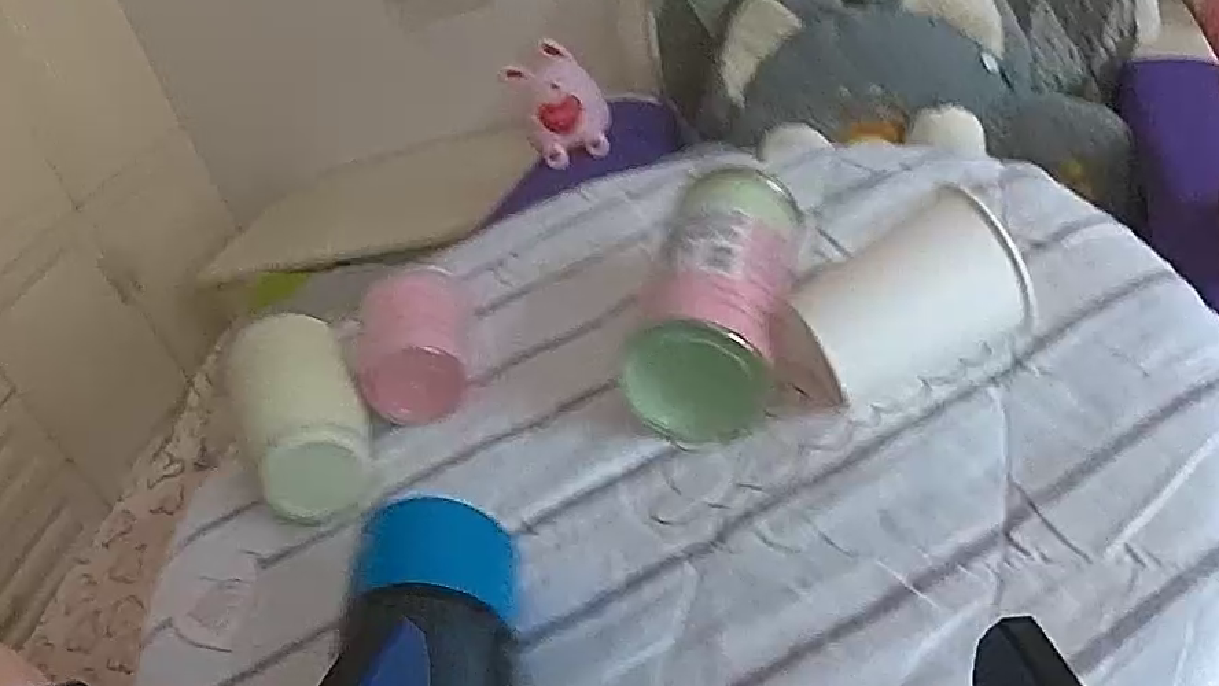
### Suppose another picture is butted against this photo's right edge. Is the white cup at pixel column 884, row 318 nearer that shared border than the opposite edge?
Yes.

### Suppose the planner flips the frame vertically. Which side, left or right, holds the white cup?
Right.

